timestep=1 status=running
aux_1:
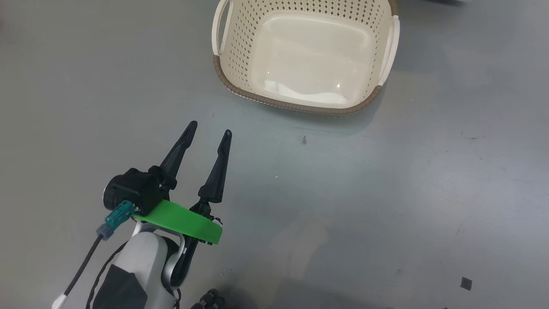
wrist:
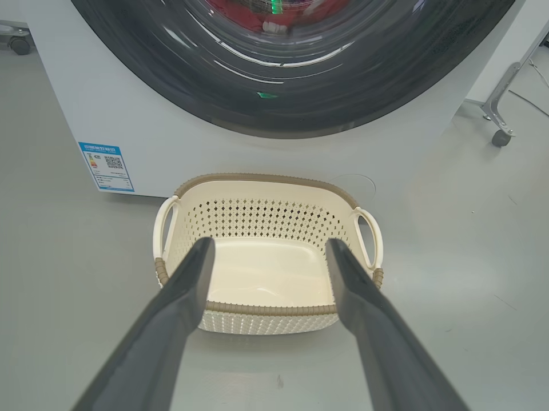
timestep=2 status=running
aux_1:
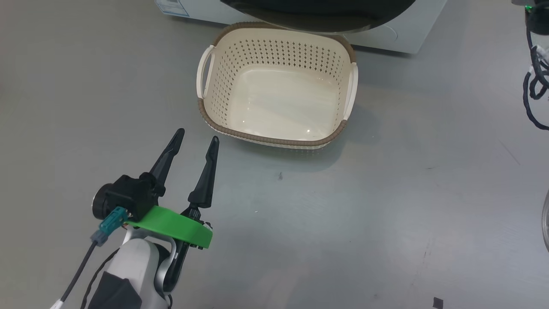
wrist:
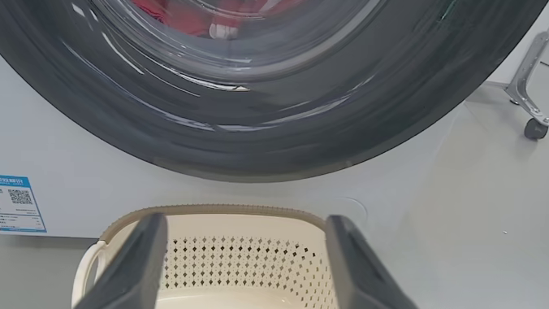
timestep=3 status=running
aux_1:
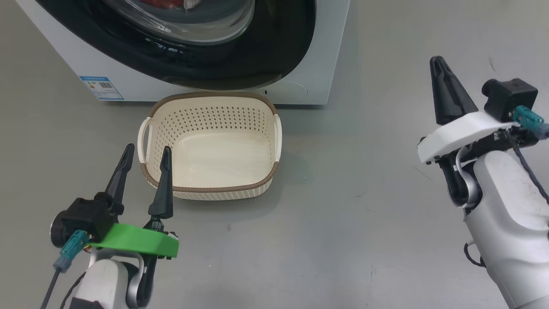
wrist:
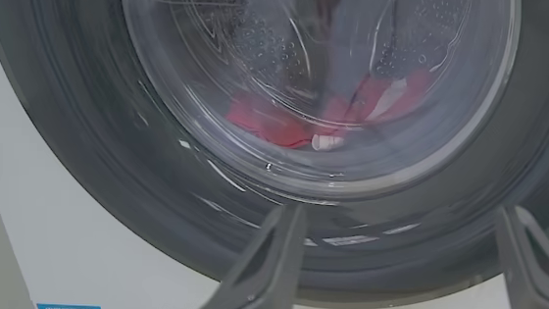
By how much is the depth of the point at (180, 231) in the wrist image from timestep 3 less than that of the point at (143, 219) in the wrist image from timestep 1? 7.1 cm
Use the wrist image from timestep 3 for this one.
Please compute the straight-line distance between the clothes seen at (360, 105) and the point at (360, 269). 15.2 cm
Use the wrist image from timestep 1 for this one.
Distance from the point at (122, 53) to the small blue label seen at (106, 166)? 22.9 cm
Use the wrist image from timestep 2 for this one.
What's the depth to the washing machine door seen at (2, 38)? 32.5 cm
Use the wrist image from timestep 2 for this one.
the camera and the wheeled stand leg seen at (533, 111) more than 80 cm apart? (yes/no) yes
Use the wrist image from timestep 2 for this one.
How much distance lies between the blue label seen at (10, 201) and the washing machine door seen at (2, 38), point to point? 24.6 cm
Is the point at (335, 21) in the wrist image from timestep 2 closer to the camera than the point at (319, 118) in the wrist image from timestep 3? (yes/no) yes
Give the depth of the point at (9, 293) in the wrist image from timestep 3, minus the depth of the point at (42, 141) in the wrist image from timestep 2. 34.3 cm
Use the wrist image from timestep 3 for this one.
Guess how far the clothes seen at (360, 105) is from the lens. 45.5 cm
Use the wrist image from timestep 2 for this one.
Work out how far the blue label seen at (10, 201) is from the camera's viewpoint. 48.2 cm
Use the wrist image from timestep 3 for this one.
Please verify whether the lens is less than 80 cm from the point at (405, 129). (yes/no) yes
